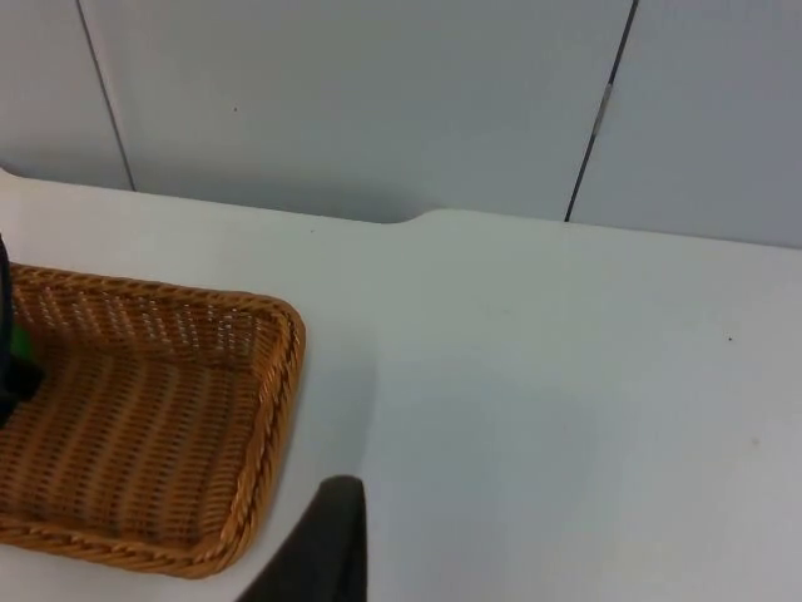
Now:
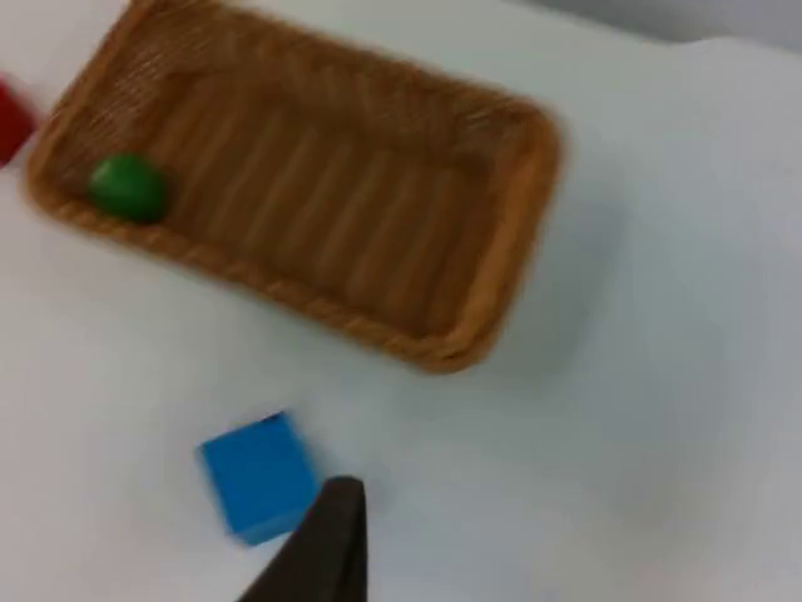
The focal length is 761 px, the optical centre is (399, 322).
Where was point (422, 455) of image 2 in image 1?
out of view
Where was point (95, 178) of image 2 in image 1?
out of view
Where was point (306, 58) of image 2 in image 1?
[53, 297]
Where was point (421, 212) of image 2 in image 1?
[190, 415]
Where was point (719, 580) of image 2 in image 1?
out of view
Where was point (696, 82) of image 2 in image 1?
[422, 251]
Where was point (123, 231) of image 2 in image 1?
out of view
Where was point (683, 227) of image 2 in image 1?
[432, 377]
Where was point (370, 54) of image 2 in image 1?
[113, 283]
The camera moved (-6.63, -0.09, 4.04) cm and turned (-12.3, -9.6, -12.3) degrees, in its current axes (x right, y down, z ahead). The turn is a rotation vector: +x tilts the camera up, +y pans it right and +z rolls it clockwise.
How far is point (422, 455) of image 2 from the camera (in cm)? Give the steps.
In image 1: out of view, so can't triangulate
Depth ≈ 43.7 cm
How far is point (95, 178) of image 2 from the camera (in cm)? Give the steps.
In image 1: out of view, so can't triangulate
Depth ≈ 46.4 cm
